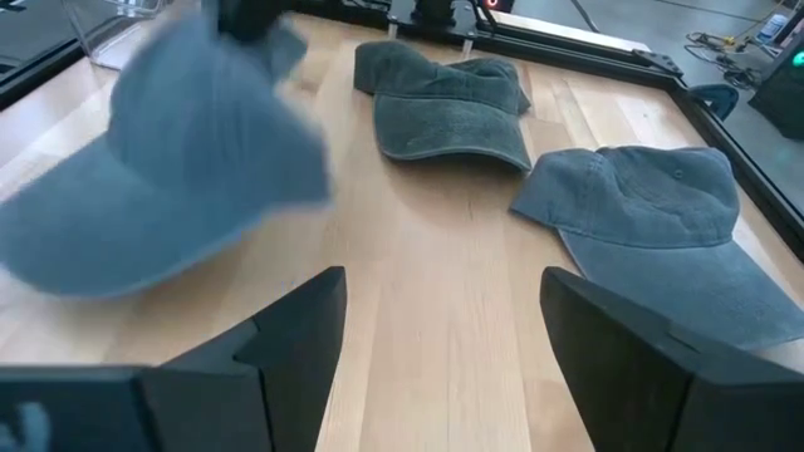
[request] Is the grey hat seen at column 205, row 158 located on the left relative to the gripper in this image?
[reply] yes
[request] I'd like to know the vertical offset, gripper frame, from my fingers' line to the grey hat seen at column 205, row 158. Use inches.
[reply] 0.7 inches up
[request] what's the forward distance to the grey hat seen at column 205, row 158 from the fingertips along the gripper's axis
Use inches.
[reply] 4.1 inches
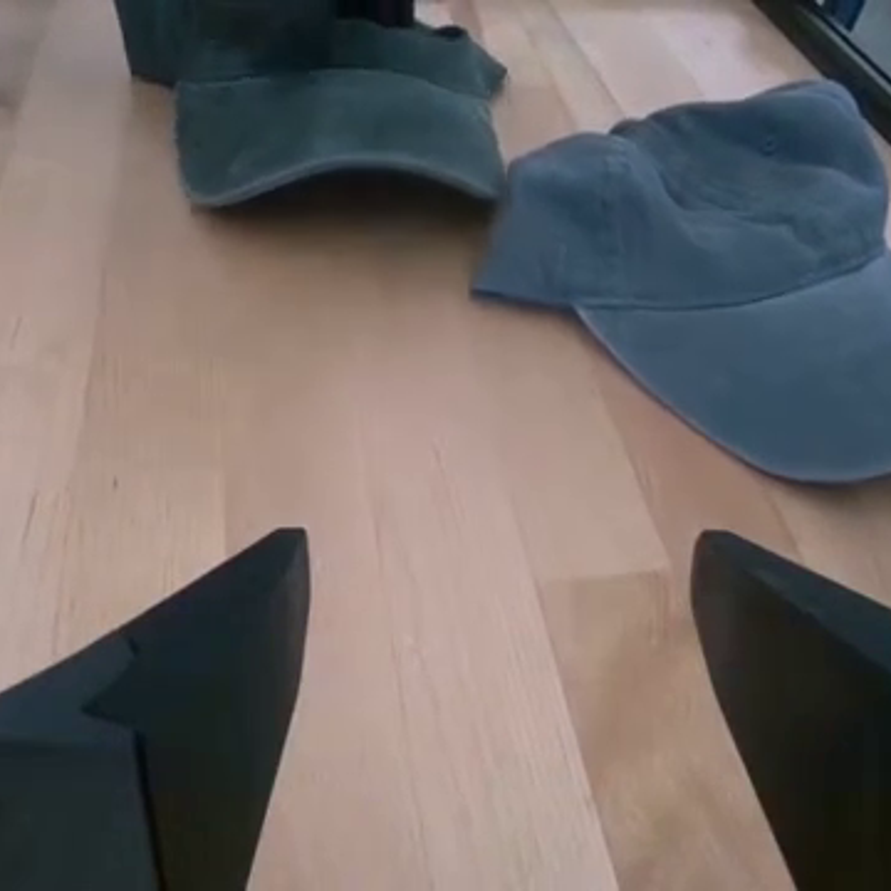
[request] Is the hat seen at column 315, row 90 located on the left relative to the gripper in this image?
[reply] yes
[request] I'd like to know the vertical offset, gripper frame, from my fingers' line to the hat seen at column 315, row 90. Use inches.
[reply] 3.1 inches up
[request] what's the forward distance to the hat seen at column 315, row 90 from the fingertips along the gripper's axis
Use inches.
[reply] 10.7 inches
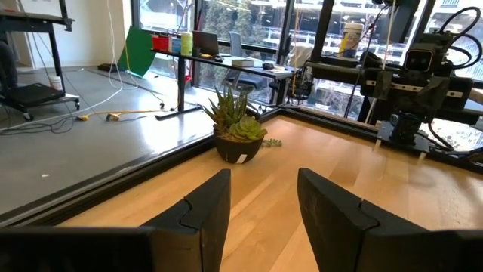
[request] what's the forward distance to the succulent seen at column 247, row 131 from the fingertips along the gripper's axis
Use inches.
[reply] 13.7 inches
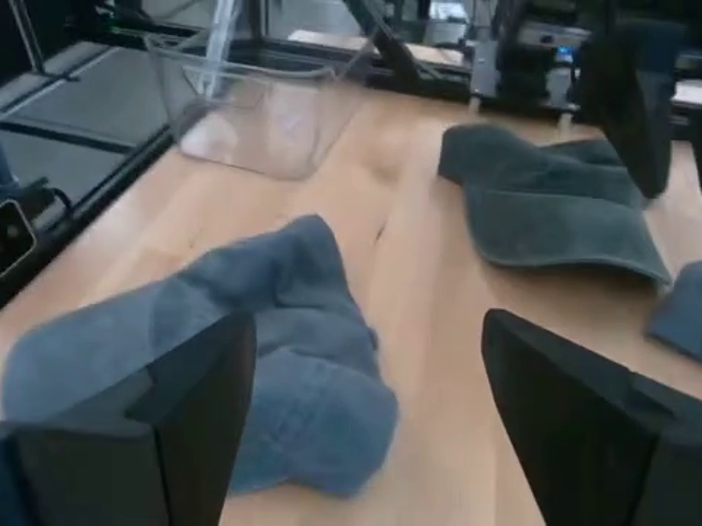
[request] what's the forward distance to the grey hat seen at column 321, row 418 from the fingertips along the gripper's axis
Use inches.
[reply] 3.3 inches
